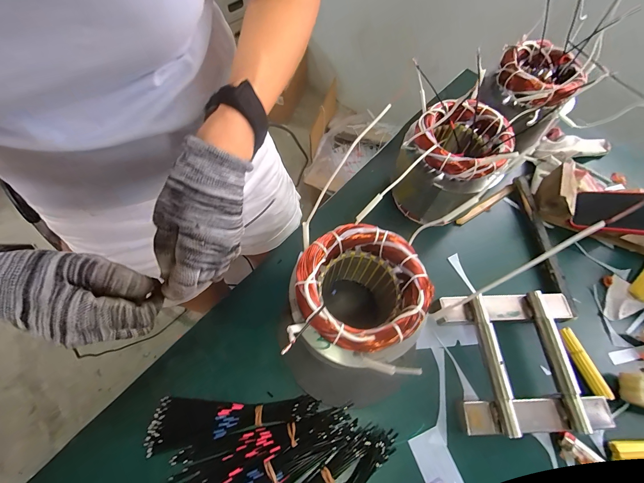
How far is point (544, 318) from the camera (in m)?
0.383
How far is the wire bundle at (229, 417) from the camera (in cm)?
36.5
